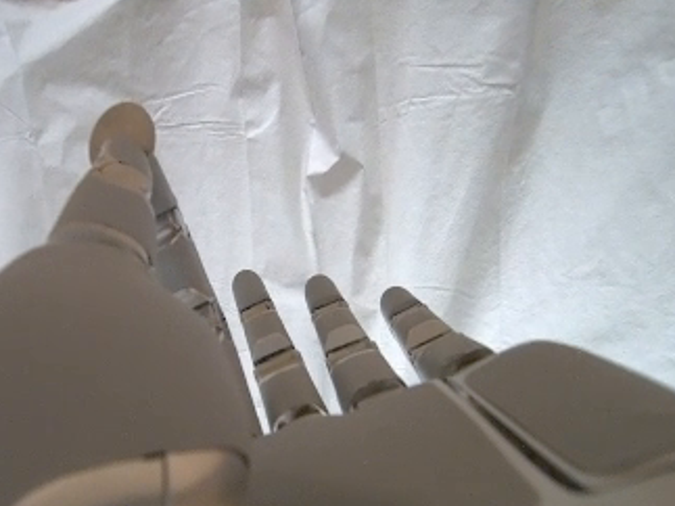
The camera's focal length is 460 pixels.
Depth of the spot at (487, 329) from the viewer (inches)? Number only.
29.3
From where this photo was taken, how far away is the spot at (671, 327) (inches)? Number only.
28.4
How far away from the viewer does the spot at (600, 258) sit (inches)? Number only.
28.1
Would you say the spot at (659, 310) sits under 60 in away from the camera?
Yes
Judge whether the spot at (51, 174) lies more than 80 in away from the camera.
No
